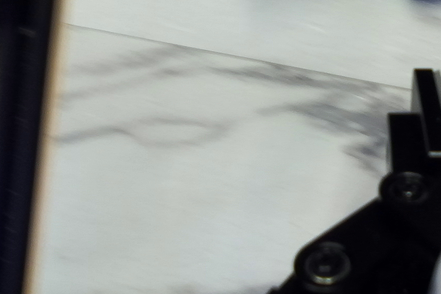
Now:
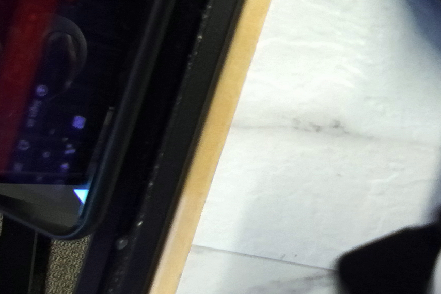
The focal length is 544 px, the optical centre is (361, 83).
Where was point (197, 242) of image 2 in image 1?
[70, 23]
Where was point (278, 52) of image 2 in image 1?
out of view
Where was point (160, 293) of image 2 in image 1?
[54, 61]
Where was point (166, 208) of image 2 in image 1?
[47, 2]
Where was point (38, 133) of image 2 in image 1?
out of view
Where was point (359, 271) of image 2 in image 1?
on the gripper
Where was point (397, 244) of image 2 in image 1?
on the gripper
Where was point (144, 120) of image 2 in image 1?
out of view
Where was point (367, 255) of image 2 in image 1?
on the gripper
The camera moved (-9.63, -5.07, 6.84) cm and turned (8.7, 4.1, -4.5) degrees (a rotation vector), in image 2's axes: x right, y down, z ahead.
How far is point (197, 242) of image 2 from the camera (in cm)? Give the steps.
Match in image 1: (70, 23)
Lens distortion: small
With the camera's turn undone = (70, 23) rotated by (-8.7, -4.1, 4.5) degrees = (23, 80)
Parallax in x = 23 − 197 = -174 px
Pixels from centre = 23 − 361 = -338 px
Depth = (focal length × move right − pixels from centre × move ahead) ÷ parallax = (544 × (-9.63) − (-338) × 6.84) ÷ (-174) = (-5238.72 − (-2311.92)) ÷ (-174) = -2926.8 ÷ (-174) = 16.8 cm
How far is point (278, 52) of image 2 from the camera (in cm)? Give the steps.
Match in image 1: out of view, so can't triangulate
Depth by eye ≈ 16.7 cm
